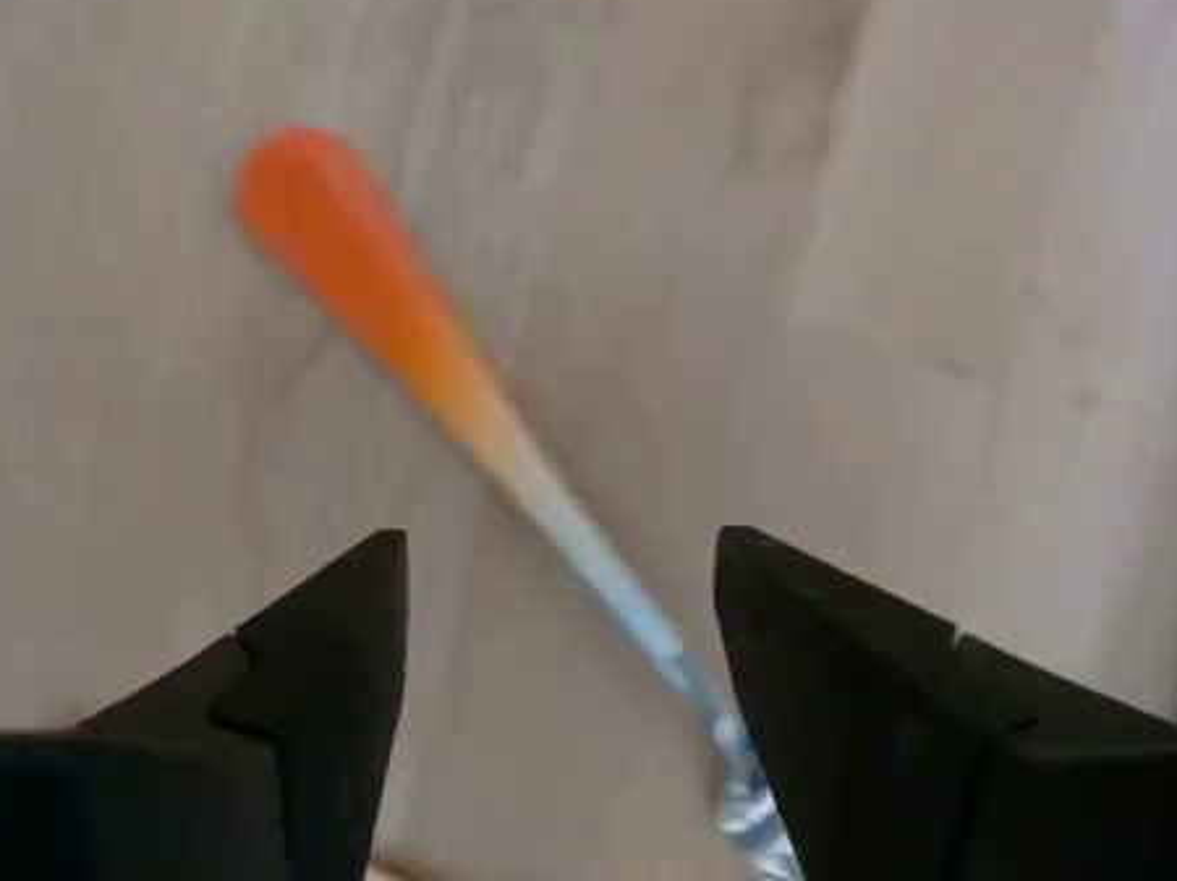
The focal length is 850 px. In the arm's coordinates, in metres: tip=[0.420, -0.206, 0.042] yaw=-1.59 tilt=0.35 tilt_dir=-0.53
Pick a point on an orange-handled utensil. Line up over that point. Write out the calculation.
Orange-handled utensil: at (396, 294)
Spot straight below the gripper: (495, 506)
Offset right in the picture ≈ -0.018 m
Offset up in the picture ≈ 0.037 m
Picture right, in the arm's axes = (cos(yaw), sin(yaw)) = (cos(-1.59), sin(-1.59)) = (-0.019, -1.000)
Picture up, in the arm's axes = (-sin(yaw), cos(yaw)) = (1.000, -0.019)
Move = offset right × picture right + offset up × picture up = -0.018 × (-0.019, -1.000) + 0.037 × (1.000, -0.019) = (0.037, 0.017) m
Target = tip + move = (0.420, -0.206) + (0.037, 0.017) = (0.457, -0.189) m
Distance to move = √(0.037² + 0.017²) = 0.041 m
Already lined up (within 0.02 m)? 0.041 ≥ 0.02, so no
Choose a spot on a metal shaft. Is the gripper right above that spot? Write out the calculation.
Metal shaft: at (610, 605)
Spot straight below the gripper: (495, 506)
Offset right in the picture ≈ 0.022 m
Offset up in the picture ≈ -0.020 m
Picture right, in the arm's axes = (cos(yaw), sin(yaw)) = (cos(-1.59), sin(-1.59)) = (-0.019, -1.000)
Picture up, in the arm's axes = (-sin(yaw), cos(yaw)) = (1.000, -0.019)
Move = offset right × picture right + offset up × picture up = 0.022 × (-0.019, -1.000) + (-0.020) × (1.000, -0.019) = (-0.020, -0.022) m
Target = tip + move = (0.420, -0.206) + (-0.020, -0.022) = (0.400, -0.228) m
Distance to move = √((-0.020)² + (-0.022)²) = 0.030 m
Lined up (within 0.02 m)? 0.030 ≥ 0.02, so no
